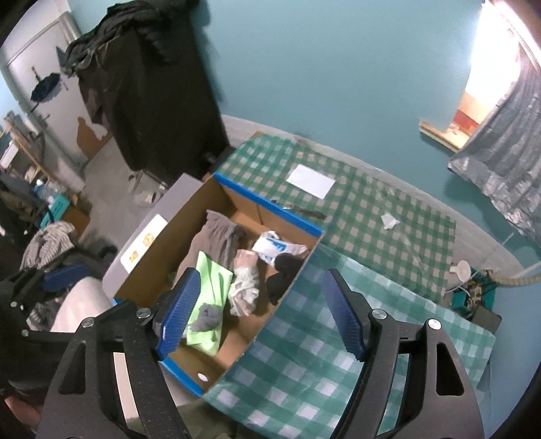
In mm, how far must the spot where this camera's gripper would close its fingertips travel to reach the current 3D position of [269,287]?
234

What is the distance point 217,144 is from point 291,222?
1077 millimetres

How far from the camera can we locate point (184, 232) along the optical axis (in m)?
0.380

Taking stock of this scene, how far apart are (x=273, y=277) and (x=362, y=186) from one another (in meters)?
0.672

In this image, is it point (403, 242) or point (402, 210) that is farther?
point (402, 210)

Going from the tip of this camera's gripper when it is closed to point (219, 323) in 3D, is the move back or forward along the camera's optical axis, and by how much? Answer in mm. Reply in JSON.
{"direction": "forward", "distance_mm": 194}

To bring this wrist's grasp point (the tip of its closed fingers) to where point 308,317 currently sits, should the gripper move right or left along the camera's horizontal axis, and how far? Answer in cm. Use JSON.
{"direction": "right", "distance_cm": 8.2}

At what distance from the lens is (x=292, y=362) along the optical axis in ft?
0.987

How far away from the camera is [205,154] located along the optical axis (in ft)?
3.937

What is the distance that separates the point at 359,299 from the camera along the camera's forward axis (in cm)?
8.6

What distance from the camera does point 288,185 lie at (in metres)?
0.905

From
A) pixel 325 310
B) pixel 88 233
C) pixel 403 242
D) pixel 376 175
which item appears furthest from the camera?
pixel 88 233

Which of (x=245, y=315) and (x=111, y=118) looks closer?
(x=245, y=315)

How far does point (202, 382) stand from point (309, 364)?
18.4 cm

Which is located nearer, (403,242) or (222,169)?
(403,242)

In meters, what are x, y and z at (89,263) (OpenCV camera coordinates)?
(-0.994, 0.260, 0.877)

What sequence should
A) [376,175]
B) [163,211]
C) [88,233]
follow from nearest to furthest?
1. [163,211]
2. [376,175]
3. [88,233]

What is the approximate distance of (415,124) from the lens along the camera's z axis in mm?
528

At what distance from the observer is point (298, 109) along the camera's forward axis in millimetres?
817

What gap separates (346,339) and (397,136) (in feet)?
2.642

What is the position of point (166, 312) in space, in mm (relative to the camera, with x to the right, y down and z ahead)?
(-41, 41, 77)

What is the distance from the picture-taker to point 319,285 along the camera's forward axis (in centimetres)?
36.3

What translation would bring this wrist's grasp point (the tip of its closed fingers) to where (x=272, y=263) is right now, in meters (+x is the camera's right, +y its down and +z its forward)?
(0.018, 0.044, 0.238)

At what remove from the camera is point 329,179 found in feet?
2.868

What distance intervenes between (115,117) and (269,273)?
2.928 feet

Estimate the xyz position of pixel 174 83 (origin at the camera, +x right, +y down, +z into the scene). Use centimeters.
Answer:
(-40.2, -62.5, 75.3)

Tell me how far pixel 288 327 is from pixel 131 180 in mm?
1772
